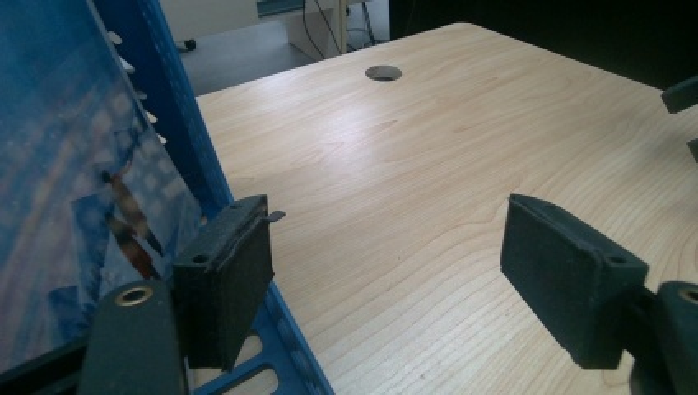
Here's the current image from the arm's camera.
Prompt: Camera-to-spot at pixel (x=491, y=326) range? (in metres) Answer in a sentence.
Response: The photo places the spot at pixel (x=491, y=326) at a depth of 0.224 m.

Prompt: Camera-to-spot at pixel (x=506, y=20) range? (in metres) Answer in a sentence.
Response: The photo places the spot at pixel (x=506, y=20) at a depth of 1.425 m.

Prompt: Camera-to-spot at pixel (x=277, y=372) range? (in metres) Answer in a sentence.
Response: The photo places the spot at pixel (x=277, y=372) at a depth of 0.199 m.

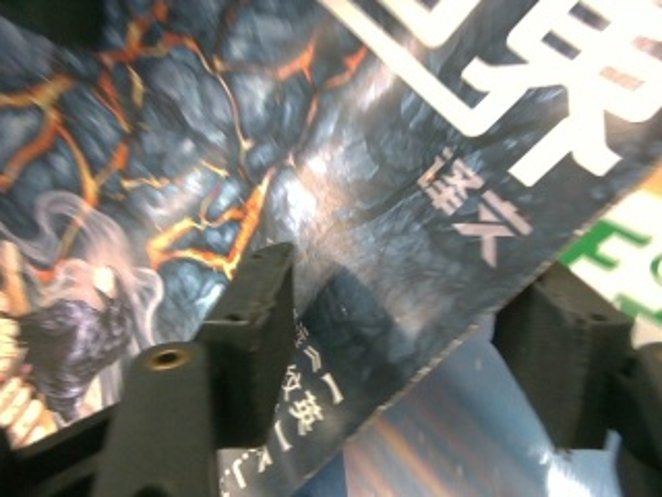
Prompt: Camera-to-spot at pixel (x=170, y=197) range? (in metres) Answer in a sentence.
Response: The photo places the spot at pixel (x=170, y=197) at a depth of 0.135 m.

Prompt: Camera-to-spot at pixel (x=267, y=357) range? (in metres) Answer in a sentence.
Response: The photo places the spot at pixel (x=267, y=357) at a depth of 0.077 m.

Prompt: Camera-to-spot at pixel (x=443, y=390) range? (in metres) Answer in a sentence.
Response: The photo places the spot at pixel (x=443, y=390) at a depth of 0.131 m.

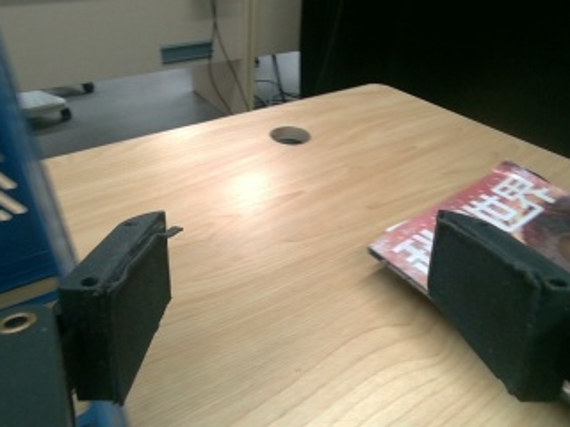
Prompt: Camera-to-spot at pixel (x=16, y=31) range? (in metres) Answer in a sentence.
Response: The photo places the spot at pixel (x=16, y=31) at a depth of 1.139 m.

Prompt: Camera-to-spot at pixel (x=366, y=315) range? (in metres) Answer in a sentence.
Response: The photo places the spot at pixel (x=366, y=315) at a depth of 0.266 m.

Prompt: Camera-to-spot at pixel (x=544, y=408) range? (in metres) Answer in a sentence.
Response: The photo places the spot at pixel (x=544, y=408) at a depth of 0.225 m.

